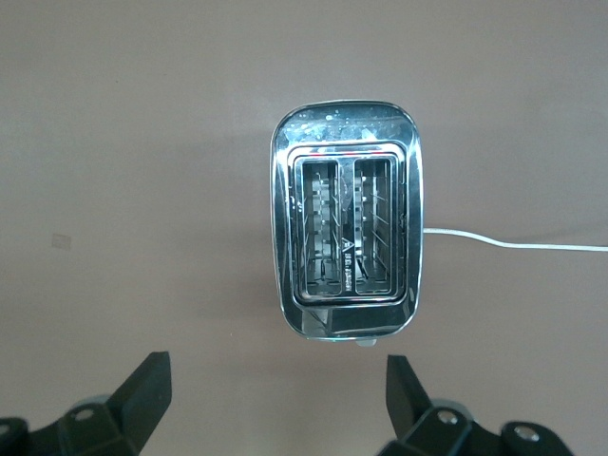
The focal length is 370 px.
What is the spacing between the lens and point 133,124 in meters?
0.541

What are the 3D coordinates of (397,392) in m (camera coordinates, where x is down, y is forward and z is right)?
(0.058, 0.130, 0.032)

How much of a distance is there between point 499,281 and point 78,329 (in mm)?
676

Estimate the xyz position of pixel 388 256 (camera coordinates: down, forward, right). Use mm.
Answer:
(29, 402, 89)

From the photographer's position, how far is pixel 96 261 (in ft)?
1.884

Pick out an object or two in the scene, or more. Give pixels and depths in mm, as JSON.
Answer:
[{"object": "toaster", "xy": [344, 218], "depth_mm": 377}]

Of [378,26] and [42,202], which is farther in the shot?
[42,202]

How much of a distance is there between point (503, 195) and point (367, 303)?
30.9 centimetres

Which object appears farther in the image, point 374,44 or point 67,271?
point 67,271

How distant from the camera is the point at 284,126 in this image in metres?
0.363

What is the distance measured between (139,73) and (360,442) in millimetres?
680

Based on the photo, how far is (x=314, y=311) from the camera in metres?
0.391

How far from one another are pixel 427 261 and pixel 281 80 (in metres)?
0.347

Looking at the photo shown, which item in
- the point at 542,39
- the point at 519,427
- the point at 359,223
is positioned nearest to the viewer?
the point at 519,427

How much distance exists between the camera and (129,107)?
1.762ft

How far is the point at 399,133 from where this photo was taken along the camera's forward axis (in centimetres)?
35.7

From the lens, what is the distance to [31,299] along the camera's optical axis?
58.5 centimetres

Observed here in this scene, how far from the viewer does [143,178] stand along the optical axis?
553mm
